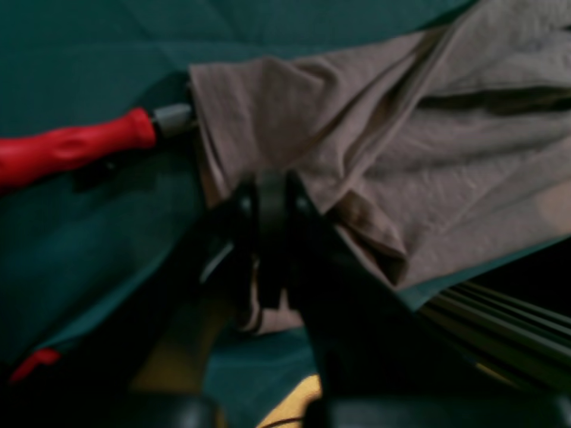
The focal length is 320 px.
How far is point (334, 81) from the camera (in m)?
0.152
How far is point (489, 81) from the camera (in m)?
0.197
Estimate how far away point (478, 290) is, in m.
0.367
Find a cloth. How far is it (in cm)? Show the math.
Position in the image: (454, 129)
Edge pixels: (413, 33), (465, 268)
Size in the image = sqrt((465 - 413)^2 + (268 - 33)^2) = 241 px
Physical size ≈ 16.1 cm
Depth = focal length * physical size / size in the image = 320 * 16.1 / 241 = 21.4 cm
